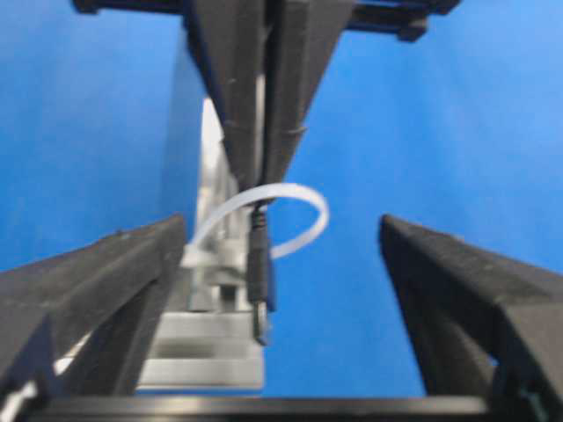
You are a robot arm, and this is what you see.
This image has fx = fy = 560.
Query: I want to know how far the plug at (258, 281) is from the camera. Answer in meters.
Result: 0.177
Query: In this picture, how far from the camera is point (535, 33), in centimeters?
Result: 38.0
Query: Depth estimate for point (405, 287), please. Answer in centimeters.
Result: 13.4
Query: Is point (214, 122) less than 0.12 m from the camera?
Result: Nope
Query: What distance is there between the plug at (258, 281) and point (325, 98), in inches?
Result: 7.0
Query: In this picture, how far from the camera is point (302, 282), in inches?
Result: 10.1
